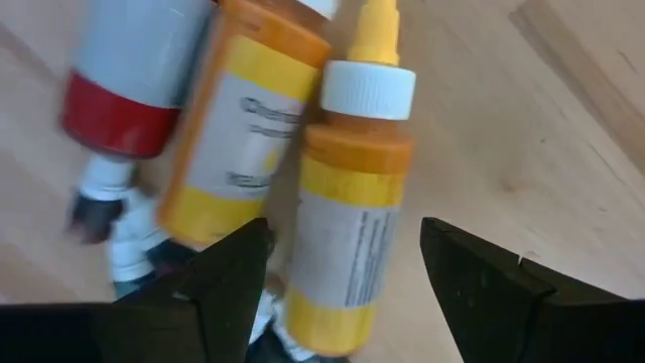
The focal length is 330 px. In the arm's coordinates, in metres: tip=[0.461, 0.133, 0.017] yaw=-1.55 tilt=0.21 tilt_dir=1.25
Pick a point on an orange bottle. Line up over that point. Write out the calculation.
Orange bottle: pixel (352, 227)
Going straight down, the gripper lands at: (352, 234)
Offset right in the image ≈ 0.001 m
Offset up in the image ≈ 0.007 m
Image right, in the arm's axes = (cos(yaw), sin(yaw)) = (cos(-1.55), sin(-1.55)) = (0.021, -1.000)
Image up, in the arm's axes = (-sin(yaw), cos(yaw)) = (1.000, 0.021)
Move = offset right × image right + offset up × image up = 0.001 × (0.021, -1.000) + 0.007 × (1.000, 0.021) = (0.007, -0.001) m
Goal = tip + move = (0.461, 0.133) + (0.007, -0.001) = (0.468, 0.132) m
Length of the move = √(0.007² + (-0.001)²) = 0.007 m
Lined up before the move (within 0.02 m)? 0.007 < 0.02, so yes
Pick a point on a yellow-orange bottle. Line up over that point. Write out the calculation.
Yellow-orange bottle: pixel (242, 131)
Going straight down, the gripper lands at: (352, 234)
Offset right in the image ≈ -0.031 m
Offset up in the image ≈ 0.035 m
Image right, in the arm's axes = (cos(yaw), sin(yaw)) = (cos(-1.55), sin(-1.55)) = (0.021, -1.000)
Image up, in the arm's axes = (-sin(yaw), cos(yaw)) = (1.000, 0.021)
Move = offset right × image right + offset up × image up = -0.031 × (0.021, -1.000) + 0.035 × (1.000, 0.021) = (0.034, 0.032) m
Goal = tip + move = (0.461, 0.133) + (0.034, 0.032) = (0.495, 0.165) m
Length of the move = √(0.034² + 0.032²) = 0.047 m
Lined up before the move (within 0.02 m)? 0.047 ≥ 0.02, so no
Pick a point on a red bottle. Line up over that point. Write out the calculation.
Red bottle: pixel (132, 86)
Going straight down, the gripper lands at: (352, 234)
Offset right in the image ≈ -0.065 m
Offset up in the image ≈ 0.047 m
Image right, in the arm's axes = (cos(yaw), sin(yaw)) = (cos(-1.55), sin(-1.55)) = (0.021, -1.000)
Image up, in the arm's axes = (-sin(yaw), cos(yaw)) = (1.000, 0.021)
Move = offset right × image right + offset up × image up = -0.065 × (0.021, -1.000) + 0.047 × (1.000, 0.021) = (0.046, 0.066) m
Goal = tip + move = (0.461, 0.133) + (0.046, 0.066) = (0.507, 0.199) m
Length of the move = √(0.046² + 0.066²) = 0.080 m
Lined up before the move (within 0.02 m)? 0.080 ≥ 0.02, so no
